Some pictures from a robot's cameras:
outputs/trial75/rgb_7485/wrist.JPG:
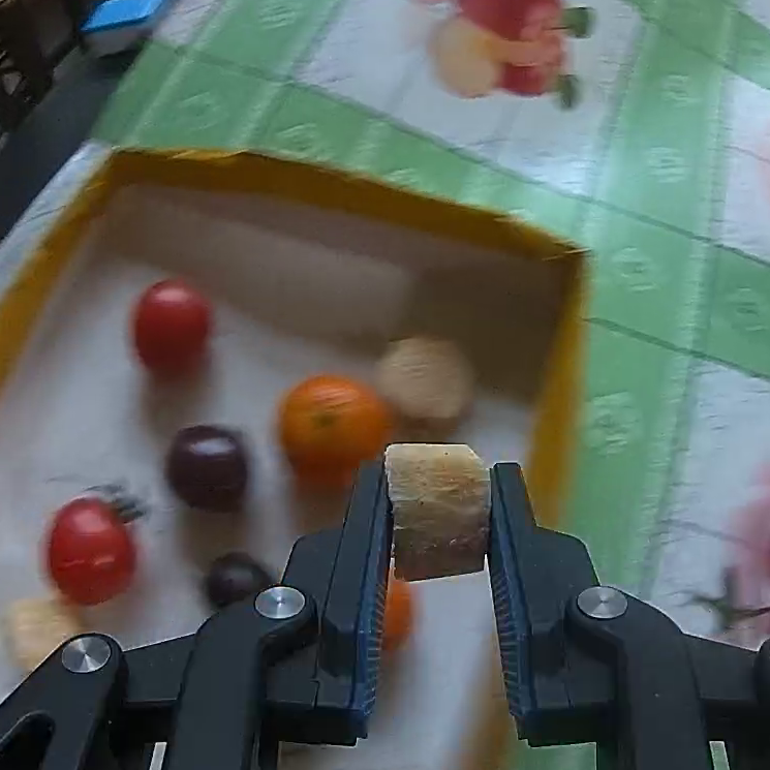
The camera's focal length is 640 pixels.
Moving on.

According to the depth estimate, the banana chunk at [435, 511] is 108 millimeters from the camera.
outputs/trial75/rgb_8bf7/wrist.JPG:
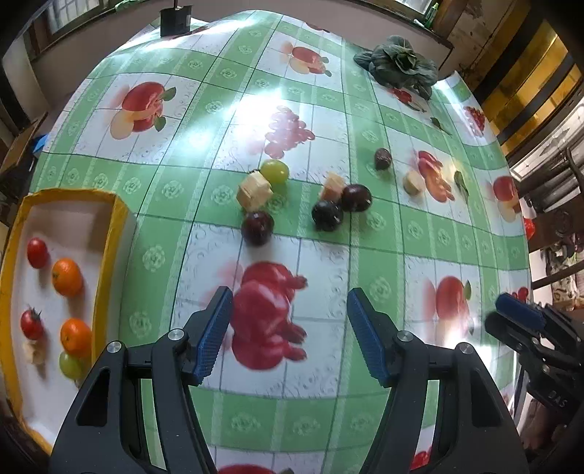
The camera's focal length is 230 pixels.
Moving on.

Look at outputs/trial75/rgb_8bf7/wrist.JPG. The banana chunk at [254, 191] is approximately 29 millimeters in width.
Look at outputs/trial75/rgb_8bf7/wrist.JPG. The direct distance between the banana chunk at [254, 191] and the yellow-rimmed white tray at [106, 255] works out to 127 millimeters.
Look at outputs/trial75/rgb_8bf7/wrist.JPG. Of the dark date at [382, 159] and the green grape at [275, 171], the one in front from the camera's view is the green grape.
